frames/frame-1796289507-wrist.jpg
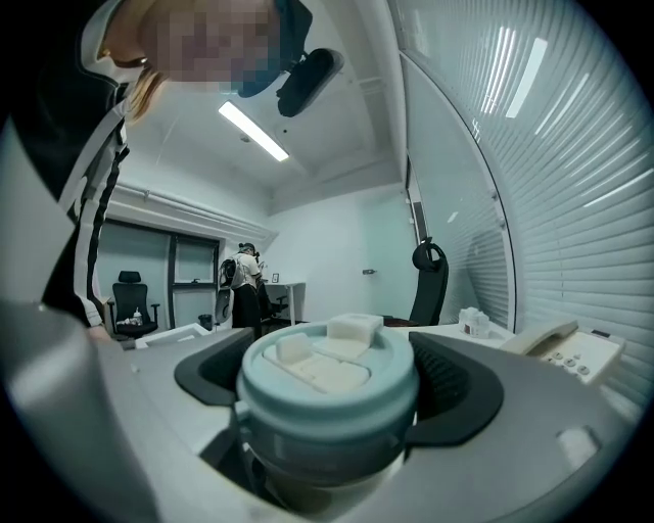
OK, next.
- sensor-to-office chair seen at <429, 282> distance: 2.4 ft
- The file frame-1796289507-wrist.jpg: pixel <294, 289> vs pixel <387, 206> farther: Pixel <294, 289>
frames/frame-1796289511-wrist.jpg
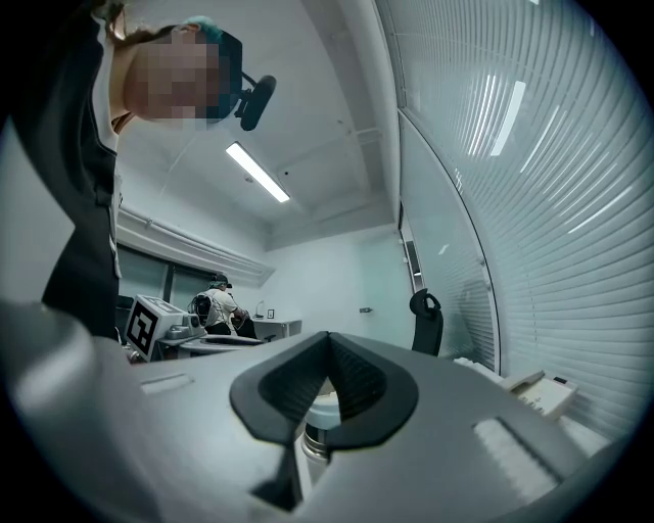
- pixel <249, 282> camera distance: 10.7 ft
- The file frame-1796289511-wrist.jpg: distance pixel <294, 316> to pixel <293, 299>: 1.1 ft
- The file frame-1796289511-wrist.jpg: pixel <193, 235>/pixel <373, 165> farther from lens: Pixel <373, 165>
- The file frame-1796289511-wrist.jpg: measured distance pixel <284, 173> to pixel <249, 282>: 8.0 ft
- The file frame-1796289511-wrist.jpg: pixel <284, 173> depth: 8.5 ft
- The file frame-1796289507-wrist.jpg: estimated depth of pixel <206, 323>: 7.5 ft
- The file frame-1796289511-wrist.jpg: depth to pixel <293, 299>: 10.1 ft
